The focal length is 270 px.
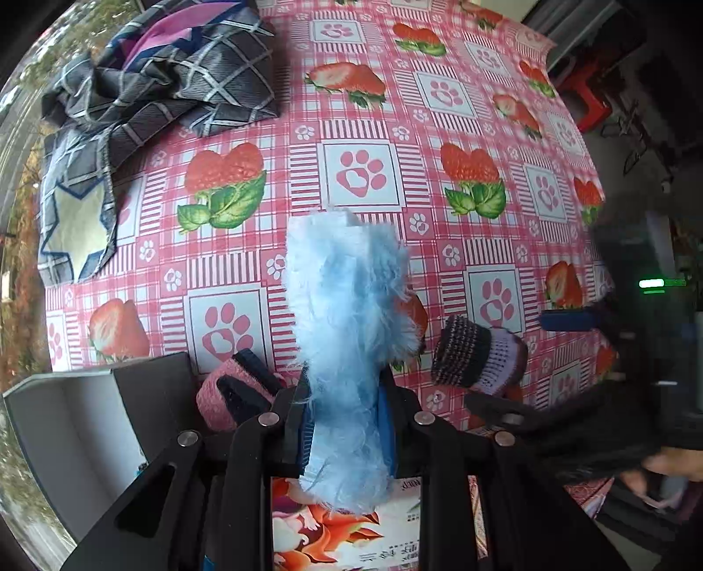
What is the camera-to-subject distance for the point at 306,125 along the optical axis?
21.5cm

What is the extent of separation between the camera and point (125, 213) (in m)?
0.19

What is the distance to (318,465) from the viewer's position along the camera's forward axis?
0.10 m

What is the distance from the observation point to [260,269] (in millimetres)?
206

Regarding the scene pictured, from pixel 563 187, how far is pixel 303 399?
0.40 m

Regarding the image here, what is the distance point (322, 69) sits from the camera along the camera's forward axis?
0.724ft

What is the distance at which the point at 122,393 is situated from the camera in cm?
9.9

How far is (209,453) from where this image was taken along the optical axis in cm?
6.5

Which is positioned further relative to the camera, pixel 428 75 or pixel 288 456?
pixel 428 75

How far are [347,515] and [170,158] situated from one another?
337 millimetres

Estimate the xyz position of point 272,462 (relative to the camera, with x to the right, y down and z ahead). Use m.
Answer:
(-0.020, 0.045, 0.064)

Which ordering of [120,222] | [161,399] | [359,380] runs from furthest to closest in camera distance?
[120,222] > [161,399] > [359,380]

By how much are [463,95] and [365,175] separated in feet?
0.65

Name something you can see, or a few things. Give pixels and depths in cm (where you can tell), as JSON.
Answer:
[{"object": "grey box", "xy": [84, 422]}, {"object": "counter", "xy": [440, 132], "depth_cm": 23.3}]

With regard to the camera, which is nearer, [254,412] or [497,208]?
[254,412]

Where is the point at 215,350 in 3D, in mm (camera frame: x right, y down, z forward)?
(-105, 41, 198)

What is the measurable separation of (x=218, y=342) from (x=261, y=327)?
1.55 inches

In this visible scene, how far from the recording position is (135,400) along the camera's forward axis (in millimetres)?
108
